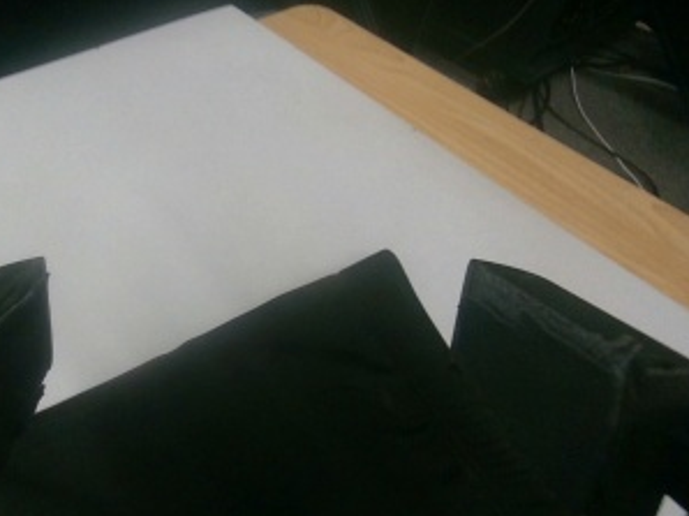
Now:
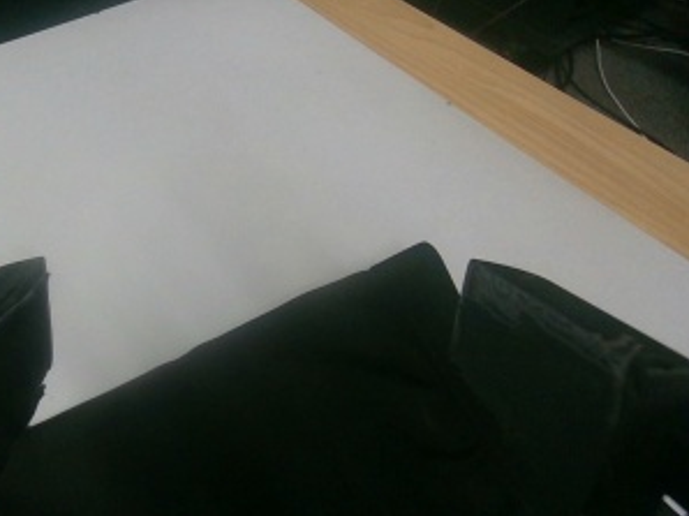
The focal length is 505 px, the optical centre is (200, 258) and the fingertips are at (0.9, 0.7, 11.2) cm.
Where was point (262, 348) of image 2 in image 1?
[244, 342]
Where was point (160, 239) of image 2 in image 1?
[154, 247]
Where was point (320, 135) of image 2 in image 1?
[297, 156]
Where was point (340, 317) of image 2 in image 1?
[312, 315]
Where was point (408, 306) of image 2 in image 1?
[371, 305]
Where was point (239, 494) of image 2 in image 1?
[222, 470]
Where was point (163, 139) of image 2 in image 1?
[156, 161]
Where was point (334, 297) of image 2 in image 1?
[308, 298]
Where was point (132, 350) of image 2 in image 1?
[128, 345]
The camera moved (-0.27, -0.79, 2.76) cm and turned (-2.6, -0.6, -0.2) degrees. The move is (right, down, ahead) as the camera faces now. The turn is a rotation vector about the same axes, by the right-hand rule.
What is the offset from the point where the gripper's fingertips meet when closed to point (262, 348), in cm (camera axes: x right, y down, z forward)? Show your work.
In image 1: (244, 342)
Lens distortion: small
Without the rotation = (244, 342) rotated by (2.6, 0.6, 0.2) degrees = (249, 319)
Shift in y = 319 - 348 = -29 px
Pixels from centre = 319 - 258 = 61 px
Depth = (focal length * move down - pixels from centre * move ahead) / shift = (505 * (-0.79) - 61 * 2.76) / (-29) = (-398.95 - 168.36) / (-29) = -567.31 / (-29) = 19.6 cm
Right of the camera = (x - centre x) * depth / focal length = (262 - 200) * 19.6 / 505 = 2.4 cm
Down from the camera = (y - centre y) * depth / focal length = (348 - 258) * 19.6 / 505 = 3.5 cm
Offset = (right, down, depth) - fingertips = (2.4, 3.5, 19.6) - (0.9, 0.7, 11.2) = (1.5, 2.8, 8.4) cm
Would closing now pinch that exact spot? no
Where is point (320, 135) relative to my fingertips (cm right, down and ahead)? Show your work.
In image 1: (297, 156)
Lens distortion: small
Without the rotation = (297, 156) rotated by (2.6, 0.6, 0.2) degrees = (304, 132)
Shift in x = 304 - 320 = -16 px
Pixels from centre = 304 - 200 = 104 px
Depth = (focal length * move right - pixels from centre * move ahead) / shift = (505 * (-0.27) - 104 * 2.76) / (-16) = (-136.35 - 287.04) / (-16) = -423.39 / (-16) = 26.5 cm
Right of the camera = (x - centre x) * depth / focal length = (320 - 200) * 26.5 / 505 = 6.3 cm
Down from the camera = (y - centre y) * depth / focal length = (135 - 258) * 26.5 / 505 = -6.5 cm
Offset = (right, down, depth) - fingertips = (6.3, -6.5, 26.5) - (0.9, 0.7, 11.2) = (5.4, -7.2, 15.3) cm
Would closing now pinch that exact spot? no
